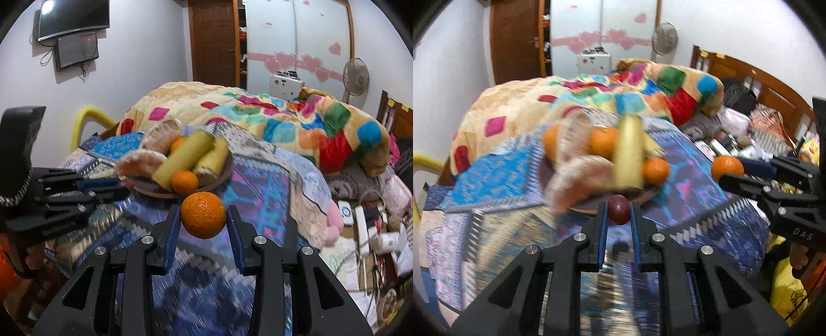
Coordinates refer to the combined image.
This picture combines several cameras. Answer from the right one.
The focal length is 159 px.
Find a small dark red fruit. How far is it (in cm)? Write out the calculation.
Pixel: (618, 213)
Edge pixels: (618, 194), (618, 225)
Apparent span = 225 - 194 = 31 px
Actual span ~ 2.4 cm
Depth = focal length * actual span / apparent span = 159 * 2.4 / 31 = 12.3 cm
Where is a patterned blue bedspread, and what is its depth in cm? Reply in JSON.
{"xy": [684, 196], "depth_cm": 20.8}
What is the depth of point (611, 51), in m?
1.630
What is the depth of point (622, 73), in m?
0.964
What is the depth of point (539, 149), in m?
0.274
